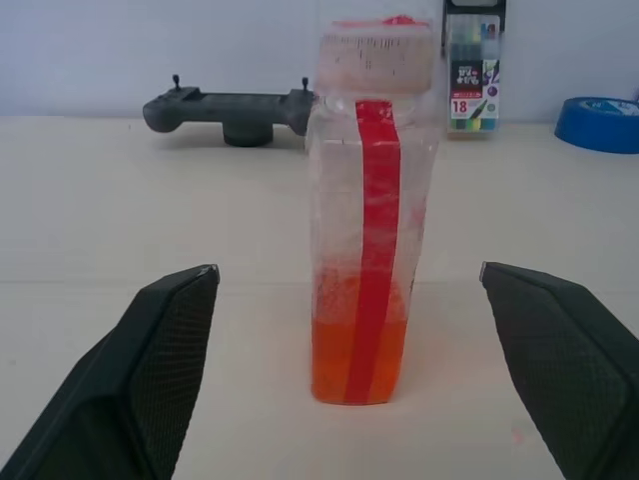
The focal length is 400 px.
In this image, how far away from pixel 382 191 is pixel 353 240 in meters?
0.021

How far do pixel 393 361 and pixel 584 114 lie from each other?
503mm

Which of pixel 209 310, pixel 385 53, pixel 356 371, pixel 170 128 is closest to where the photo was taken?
pixel 209 310

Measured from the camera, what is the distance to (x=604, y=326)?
66 millimetres

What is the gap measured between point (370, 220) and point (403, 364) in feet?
0.349

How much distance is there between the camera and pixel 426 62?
12.8cm

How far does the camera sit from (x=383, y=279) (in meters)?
0.150

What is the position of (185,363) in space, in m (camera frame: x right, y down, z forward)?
(-0.027, 0.024, 0.077)

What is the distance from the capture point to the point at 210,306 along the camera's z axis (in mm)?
96

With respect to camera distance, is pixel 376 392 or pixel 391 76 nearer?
pixel 391 76

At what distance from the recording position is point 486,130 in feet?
1.705

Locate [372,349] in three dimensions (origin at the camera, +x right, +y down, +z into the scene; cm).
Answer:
(2.2, 4.6, 16.9)

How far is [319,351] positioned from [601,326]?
0.122 meters

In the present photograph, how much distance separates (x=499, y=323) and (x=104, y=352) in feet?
0.276

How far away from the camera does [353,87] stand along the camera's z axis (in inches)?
4.99

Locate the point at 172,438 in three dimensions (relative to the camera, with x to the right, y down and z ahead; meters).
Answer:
(-0.027, 0.036, 0.071)

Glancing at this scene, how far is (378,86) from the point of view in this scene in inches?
4.96

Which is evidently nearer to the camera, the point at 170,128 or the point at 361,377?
the point at 361,377

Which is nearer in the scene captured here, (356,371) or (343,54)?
(343,54)

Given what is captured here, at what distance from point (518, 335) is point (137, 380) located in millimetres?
76

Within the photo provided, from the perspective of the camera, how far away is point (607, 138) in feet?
1.623

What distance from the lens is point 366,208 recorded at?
0.135 m

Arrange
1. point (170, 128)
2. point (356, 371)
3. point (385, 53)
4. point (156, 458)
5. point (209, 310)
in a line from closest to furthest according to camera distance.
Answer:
1. point (156, 458)
2. point (209, 310)
3. point (385, 53)
4. point (356, 371)
5. point (170, 128)
